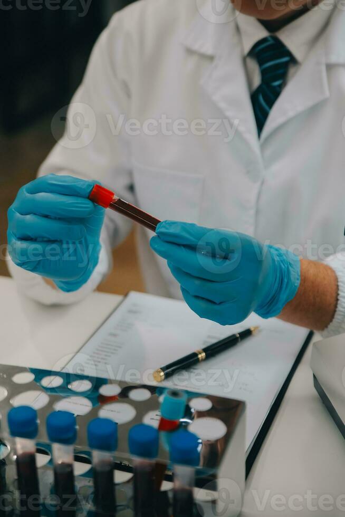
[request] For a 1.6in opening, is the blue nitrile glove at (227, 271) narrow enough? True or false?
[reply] False.
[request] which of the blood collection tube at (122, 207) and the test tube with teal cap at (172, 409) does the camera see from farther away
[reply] The blood collection tube, it's more distant.
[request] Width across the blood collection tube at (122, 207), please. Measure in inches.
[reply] Maybe 0.6in.
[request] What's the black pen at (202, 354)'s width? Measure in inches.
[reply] Something like 0.5in.
